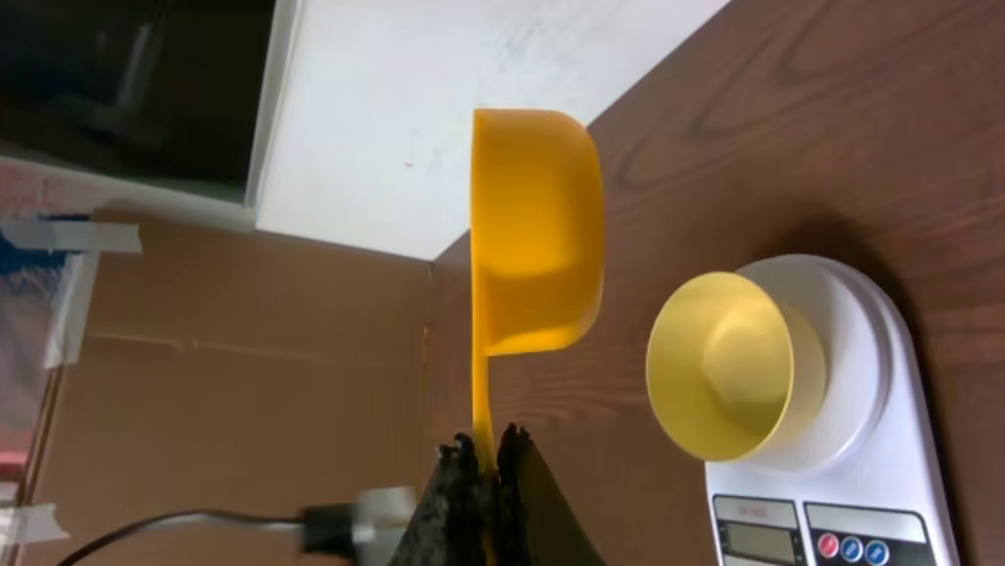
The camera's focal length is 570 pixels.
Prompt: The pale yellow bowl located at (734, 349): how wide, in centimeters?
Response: 11.6 cm.

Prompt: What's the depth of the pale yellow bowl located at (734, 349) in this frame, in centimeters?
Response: 39.1 cm.

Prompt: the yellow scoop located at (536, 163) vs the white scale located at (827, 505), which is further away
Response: The white scale.

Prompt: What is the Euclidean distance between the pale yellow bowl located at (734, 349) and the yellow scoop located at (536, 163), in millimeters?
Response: 329 mm.

